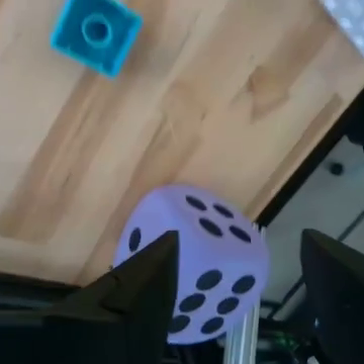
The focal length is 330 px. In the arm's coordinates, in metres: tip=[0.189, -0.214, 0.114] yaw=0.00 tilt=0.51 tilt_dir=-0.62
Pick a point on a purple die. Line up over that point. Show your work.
Purple die: pixel (195, 264)
Going straight down, the gripper lands at: (146, 106)
Gap right in the picture: about -0.001 m
Gap up in the picture: about -0.062 m
Picture right, in the arm's axes = (cos(yaw), sin(yaw)) = (cos(0.00), sin(0.00)) = (1.000, 0.000)
Picture up, in the arm's axes = (-sin(yaw), cos(yaw)) = (0.000, 1.000)
Move = gap right * picture right + gap up * picture up = -0.001 * (1.000, 0.000) + (-0.062) * (0.000, 1.000) = (-0.001, -0.062) m
Goal = tip + move = (0.189, -0.214) + (-0.001, -0.062) = (0.188, -0.276) m
Distance to move = sqrt((-0.001)^2 + (-0.062)^2) = 0.062 m
Lined up to begin with (within 0.02 m)? 0.062 >= 0.02, so no
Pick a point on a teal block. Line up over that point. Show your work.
Teal block: pixel (96, 32)
Going straight down, the gripper lands at: (146, 106)
Gap right in the picture: about -0.023 m
Gap up in the picture: about 0.048 m
Picture right, in the arm's axes = (cos(yaw), sin(yaw)) = (cos(0.00), sin(0.00)) = (1.000, 0.000)
Picture up, in the arm's axes = (-sin(yaw), cos(yaw)) = (0.000, 1.000)
Move = gap right * picture right + gap up * picture up = -0.023 * (1.000, 0.000) + 0.048 * (0.000, 1.000) = (-0.023, 0.048) m
Goal = tip + move = (0.189, -0.214) + (-0.023, 0.048) = (0.166, -0.166) m
Distance to move = sqrt((-0.023)^2 + 0.048^2) = 0.053 m
Lined up to begin with (within 0.02 m)? 0.053 >= 0.02, so no
